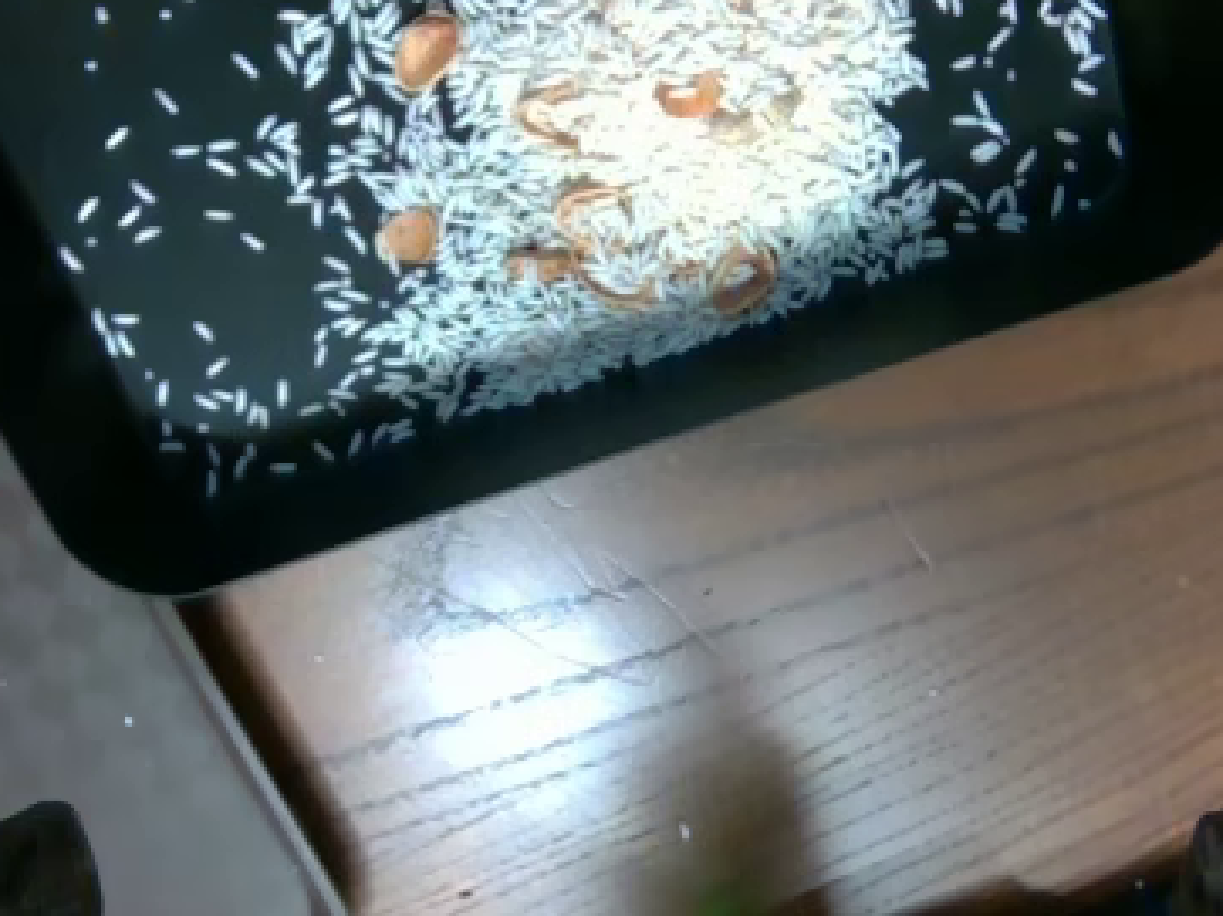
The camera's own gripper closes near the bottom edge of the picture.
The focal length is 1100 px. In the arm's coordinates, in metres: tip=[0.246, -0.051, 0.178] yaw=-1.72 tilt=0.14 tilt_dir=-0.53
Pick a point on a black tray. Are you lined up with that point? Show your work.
Black tray: pixel (163, 539)
Where the gripper would land: (589, 438)
Error right in the image ~ -0.104 m
Error up in the image ~ -0.026 m
Image right, in the arm's axes = (cos(yaw), sin(yaw)) = (cos(-1.72), sin(-1.72)) = (-0.149, -0.989)
Image up, in the arm's axes = (-sin(yaw), cos(yaw)) = (0.989, -0.149)
Move = error right * image right + error up * image up = -0.104 * (-0.149, -0.989) + (-0.026) * (0.989, -0.149) = (-0.010, 0.107) m
New position = tip + move = (0.246, -0.051) + (-0.010, 0.107) = (0.236, 0.056) m
Distance to move = sqrt((-0.010)**2 + 0.107**2) = 0.107 m
Lined up (within 0.02 m)? 0.107 >= 0.02, so no
